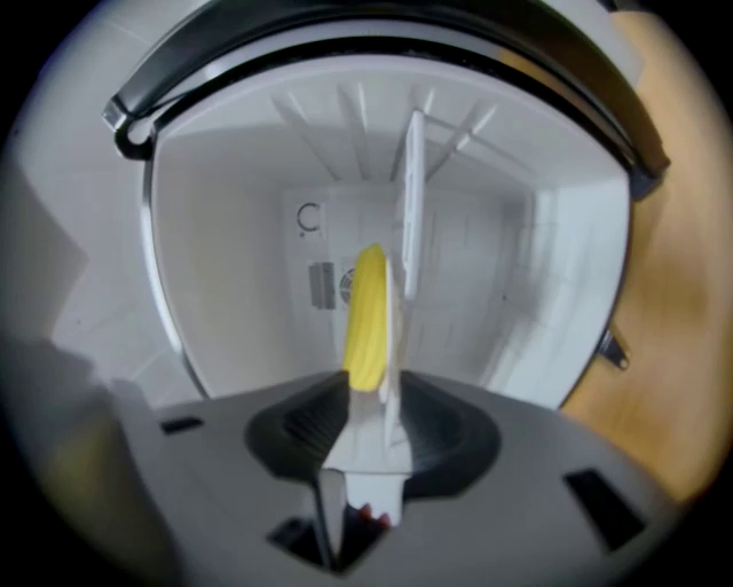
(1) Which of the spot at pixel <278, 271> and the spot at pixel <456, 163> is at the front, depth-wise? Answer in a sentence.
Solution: Looking at the spot at pixel <278, 271> and the spot at pixel <456, 163>, the camera sits closer to the spot at pixel <456, 163>.
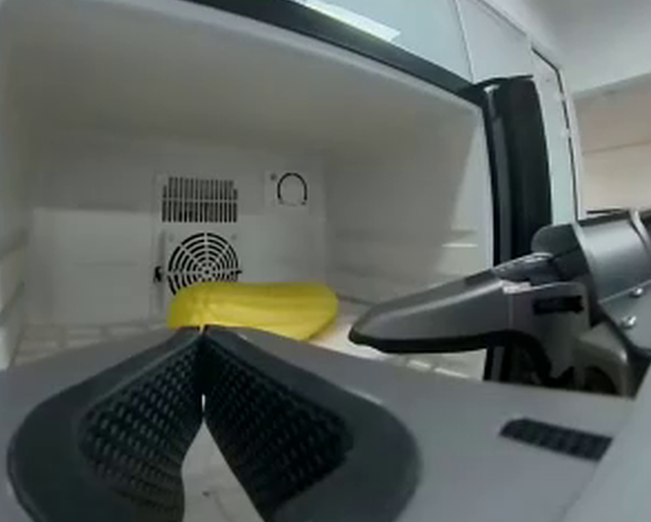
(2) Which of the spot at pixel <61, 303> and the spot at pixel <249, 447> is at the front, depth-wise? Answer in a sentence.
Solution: Looking at the spot at pixel <61, 303> and the spot at pixel <249, 447>, the camera sits closer to the spot at pixel <249, 447>.
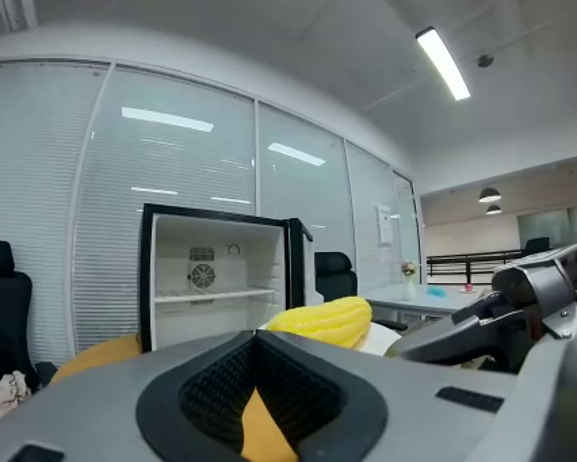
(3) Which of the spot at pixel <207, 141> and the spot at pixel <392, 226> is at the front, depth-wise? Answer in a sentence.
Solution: Looking at the spot at pixel <207, 141> and the spot at pixel <392, 226>, the camera sits closer to the spot at pixel <207, 141>.
